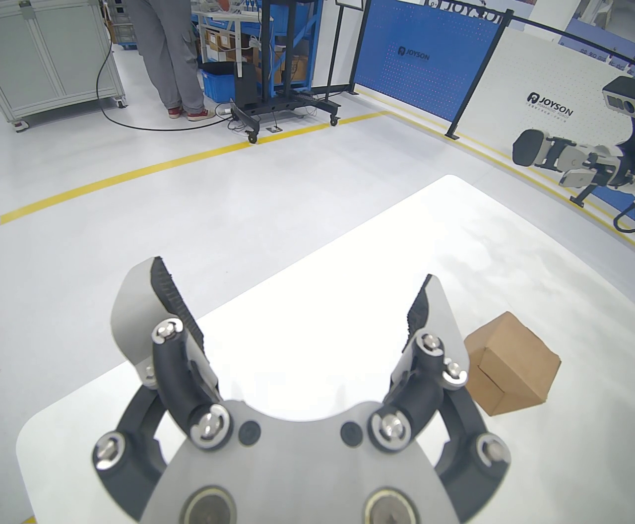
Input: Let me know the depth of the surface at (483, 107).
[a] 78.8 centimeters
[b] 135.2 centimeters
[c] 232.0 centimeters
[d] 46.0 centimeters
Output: [c]
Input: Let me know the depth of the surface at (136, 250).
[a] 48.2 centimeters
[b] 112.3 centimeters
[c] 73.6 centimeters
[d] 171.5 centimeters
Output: [b]
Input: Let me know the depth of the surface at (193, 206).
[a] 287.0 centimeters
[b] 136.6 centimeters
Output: [b]
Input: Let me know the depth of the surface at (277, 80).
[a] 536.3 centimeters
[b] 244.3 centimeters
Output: [b]
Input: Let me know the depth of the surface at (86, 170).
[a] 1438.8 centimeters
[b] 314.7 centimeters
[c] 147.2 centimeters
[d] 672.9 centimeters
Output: [c]
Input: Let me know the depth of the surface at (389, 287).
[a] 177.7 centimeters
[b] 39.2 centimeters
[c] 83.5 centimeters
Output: [b]
